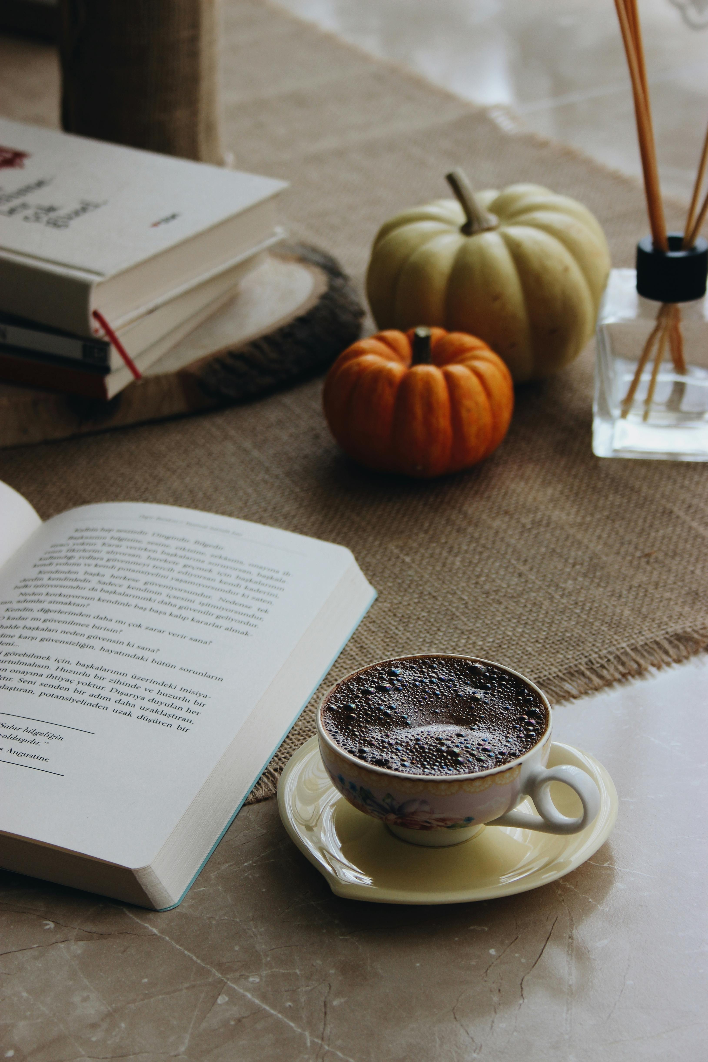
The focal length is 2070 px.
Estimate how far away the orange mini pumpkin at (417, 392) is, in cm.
85.5
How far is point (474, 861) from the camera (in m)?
0.69
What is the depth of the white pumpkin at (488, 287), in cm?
89.9
